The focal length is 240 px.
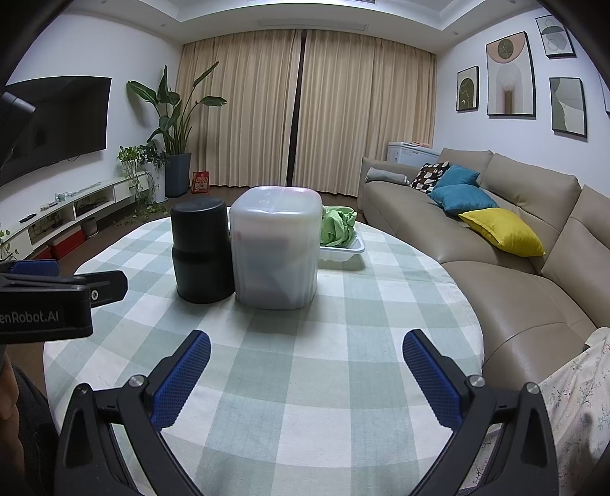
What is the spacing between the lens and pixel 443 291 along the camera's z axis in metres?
0.326

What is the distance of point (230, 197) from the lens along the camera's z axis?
8.094ft

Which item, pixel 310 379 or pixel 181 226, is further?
pixel 181 226

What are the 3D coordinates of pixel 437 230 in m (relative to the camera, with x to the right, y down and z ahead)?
(0.555, -0.145, 0.869)

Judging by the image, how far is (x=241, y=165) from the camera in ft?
9.174

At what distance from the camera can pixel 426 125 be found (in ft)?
7.550

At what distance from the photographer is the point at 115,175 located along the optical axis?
1.645m

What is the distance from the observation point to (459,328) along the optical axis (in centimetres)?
25.1

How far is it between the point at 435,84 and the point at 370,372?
341.6cm

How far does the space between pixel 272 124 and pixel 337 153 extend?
35.57 inches

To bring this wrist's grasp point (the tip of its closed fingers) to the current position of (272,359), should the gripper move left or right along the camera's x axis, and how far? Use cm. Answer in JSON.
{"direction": "left", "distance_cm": 3.2}

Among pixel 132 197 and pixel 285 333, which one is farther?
pixel 132 197

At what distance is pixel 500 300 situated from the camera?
1.479ft

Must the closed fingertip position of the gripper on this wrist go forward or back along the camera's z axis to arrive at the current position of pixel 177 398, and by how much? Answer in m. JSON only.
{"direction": "back", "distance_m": 0.060}

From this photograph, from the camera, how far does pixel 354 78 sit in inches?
84.82

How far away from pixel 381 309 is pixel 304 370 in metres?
0.136

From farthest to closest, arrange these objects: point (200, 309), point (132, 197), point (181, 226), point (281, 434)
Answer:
point (132, 197), point (200, 309), point (181, 226), point (281, 434)

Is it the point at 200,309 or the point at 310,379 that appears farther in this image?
the point at 200,309

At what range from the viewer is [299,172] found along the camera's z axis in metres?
2.823

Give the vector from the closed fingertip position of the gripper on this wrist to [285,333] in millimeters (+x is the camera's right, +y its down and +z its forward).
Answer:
(-22, 35, 107)

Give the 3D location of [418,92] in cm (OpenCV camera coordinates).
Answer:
(143.2, -218.9, 211.7)

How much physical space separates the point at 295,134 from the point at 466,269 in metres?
2.623

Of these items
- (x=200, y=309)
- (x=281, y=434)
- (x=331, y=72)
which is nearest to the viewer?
(x=281, y=434)

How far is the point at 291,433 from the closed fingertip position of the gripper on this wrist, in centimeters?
9.1

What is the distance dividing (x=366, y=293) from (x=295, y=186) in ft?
9.233

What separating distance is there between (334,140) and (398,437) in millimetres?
2987

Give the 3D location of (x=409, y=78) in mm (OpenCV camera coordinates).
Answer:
(1320, -2364, 2034)
